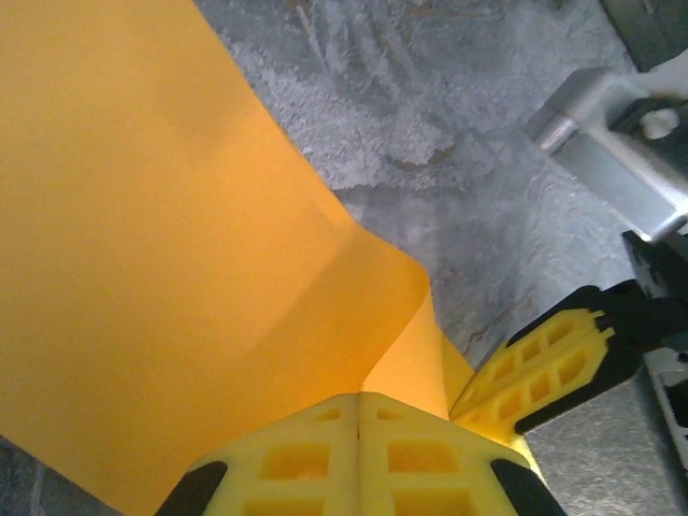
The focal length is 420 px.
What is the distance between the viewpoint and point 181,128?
11.0 cm

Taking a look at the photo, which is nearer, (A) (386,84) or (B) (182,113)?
(B) (182,113)

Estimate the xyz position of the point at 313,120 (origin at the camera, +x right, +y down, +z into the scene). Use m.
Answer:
(-0.012, -0.044, 0.135)

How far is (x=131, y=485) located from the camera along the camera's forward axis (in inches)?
3.71

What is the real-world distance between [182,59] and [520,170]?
0.511 ft

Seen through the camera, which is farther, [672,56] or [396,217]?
[672,56]

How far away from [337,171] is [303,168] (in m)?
0.01

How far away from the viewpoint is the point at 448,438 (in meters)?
0.07

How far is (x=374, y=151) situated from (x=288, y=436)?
105 mm

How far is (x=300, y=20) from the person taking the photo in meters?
0.14

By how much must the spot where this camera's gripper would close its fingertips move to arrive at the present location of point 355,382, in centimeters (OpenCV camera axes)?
(0.1, 0.4, 4.1)

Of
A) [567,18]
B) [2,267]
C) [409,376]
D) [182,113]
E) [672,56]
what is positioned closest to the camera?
[2,267]

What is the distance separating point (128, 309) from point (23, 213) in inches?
1.16

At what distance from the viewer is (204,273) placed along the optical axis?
0.11 meters

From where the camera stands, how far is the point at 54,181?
0.305ft

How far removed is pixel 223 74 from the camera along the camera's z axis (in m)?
0.12

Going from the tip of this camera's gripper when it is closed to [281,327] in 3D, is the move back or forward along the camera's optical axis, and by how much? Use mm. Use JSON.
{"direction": "forward", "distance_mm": 27}

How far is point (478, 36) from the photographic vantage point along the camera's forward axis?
194mm

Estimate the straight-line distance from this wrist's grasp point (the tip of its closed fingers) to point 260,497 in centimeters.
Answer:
3.8

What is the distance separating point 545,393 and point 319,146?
0.10 m

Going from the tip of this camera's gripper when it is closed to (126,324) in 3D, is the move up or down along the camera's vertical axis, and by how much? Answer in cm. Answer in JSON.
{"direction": "up", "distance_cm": 2.0}

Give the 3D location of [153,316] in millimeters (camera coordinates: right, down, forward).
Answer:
(-47, 14, 101)

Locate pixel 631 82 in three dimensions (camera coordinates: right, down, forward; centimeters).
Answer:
(6.0, -3.7, 8.8)

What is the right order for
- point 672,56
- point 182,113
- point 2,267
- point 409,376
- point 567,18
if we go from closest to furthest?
point 2,267
point 182,113
point 409,376
point 567,18
point 672,56

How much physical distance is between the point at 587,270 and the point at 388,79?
155 mm

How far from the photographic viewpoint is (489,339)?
0.573 feet

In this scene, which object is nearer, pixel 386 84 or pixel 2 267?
pixel 2 267
